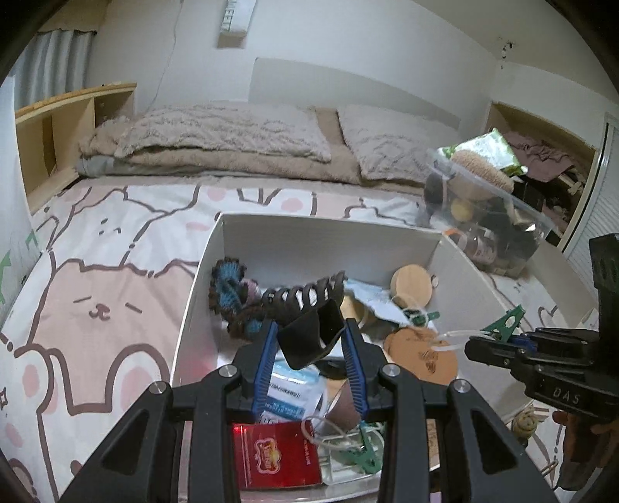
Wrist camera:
Seen from the camera, the white box at [329, 240] lies at a depth of thirty centimetres.
The distance separating the surface at [388, 346] and the white box at [329, 240] is roughly fifteen centimetres.
Between the surface at [170, 245] and the glossy red carton at [277, 455], the one that comes first in depth is the glossy red carton at [277, 455].
The estimated depth of the surface at [120, 375] from the camera is eighteen centimetres.
Seen from the camera, of the surface at [388, 346] and the surface at [334, 75] the further one is the surface at [334, 75].
Of the pair the surface at [453, 223] and the surface at [245, 173], the one farther out is the surface at [245, 173].
The z-distance from the camera to the surface at [269, 421] is eighteen centimetres.
